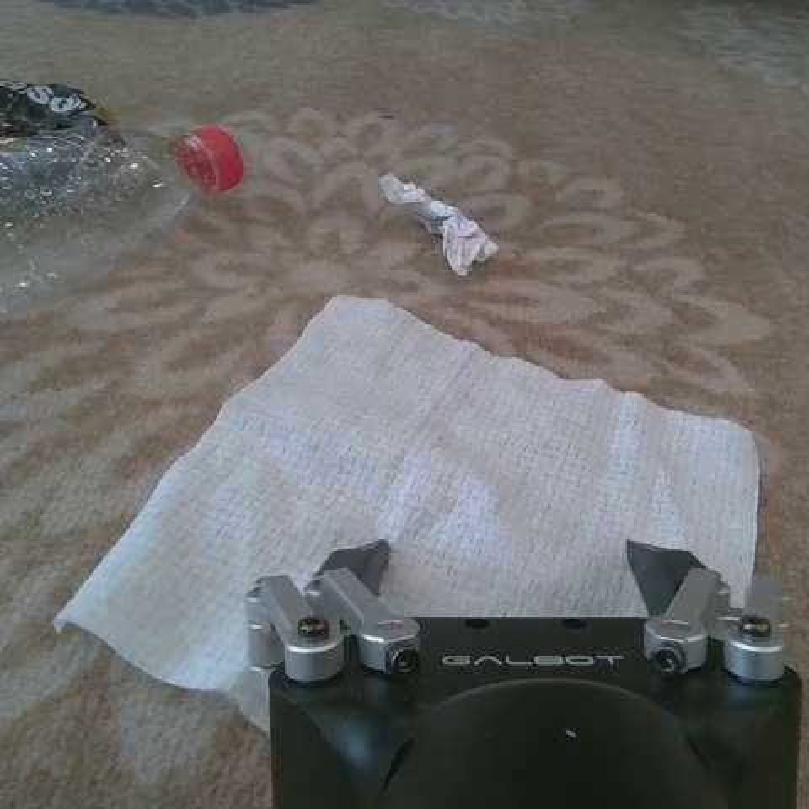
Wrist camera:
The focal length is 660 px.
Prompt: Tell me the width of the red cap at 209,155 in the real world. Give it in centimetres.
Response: Approx. 3.1 cm

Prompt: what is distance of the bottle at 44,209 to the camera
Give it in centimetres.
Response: Approx. 32.4 cm

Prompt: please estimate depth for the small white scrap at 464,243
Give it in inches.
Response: Approx. 13.8 in

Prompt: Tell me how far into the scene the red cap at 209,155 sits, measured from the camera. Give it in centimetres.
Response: Approx. 33.4 cm

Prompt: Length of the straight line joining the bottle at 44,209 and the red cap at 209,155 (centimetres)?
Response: Approx. 8.4 cm

